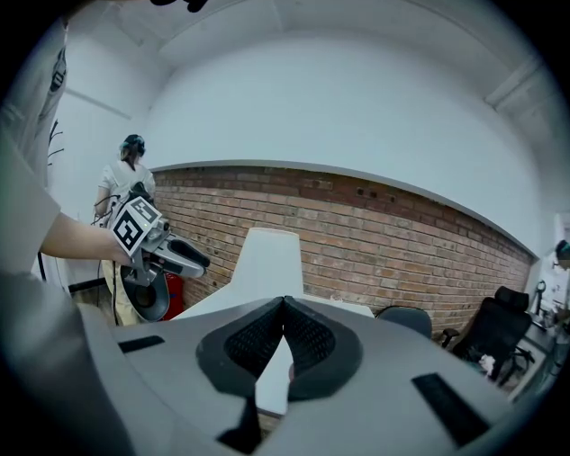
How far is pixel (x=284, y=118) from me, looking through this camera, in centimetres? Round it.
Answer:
59cm
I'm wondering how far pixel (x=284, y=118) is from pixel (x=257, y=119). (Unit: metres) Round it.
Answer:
0.16m
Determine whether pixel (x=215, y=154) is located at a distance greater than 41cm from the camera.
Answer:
yes
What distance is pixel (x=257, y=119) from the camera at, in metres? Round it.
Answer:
0.63m
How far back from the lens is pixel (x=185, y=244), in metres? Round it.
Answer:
0.26m
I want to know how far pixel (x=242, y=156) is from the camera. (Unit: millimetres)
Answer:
656mm
